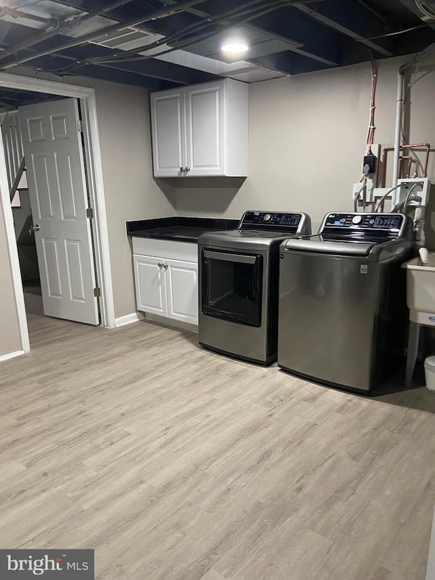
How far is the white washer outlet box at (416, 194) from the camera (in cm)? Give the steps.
Edges: (396, 191), (429, 191)
Real size ≈ 22.2 cm
Size in the image = 429 - 396 = 33 px
Focal length ≈ 440 px
Depth = focal length × real size / size in the image = 440 × 22.2 / 33 = 296.0 cm
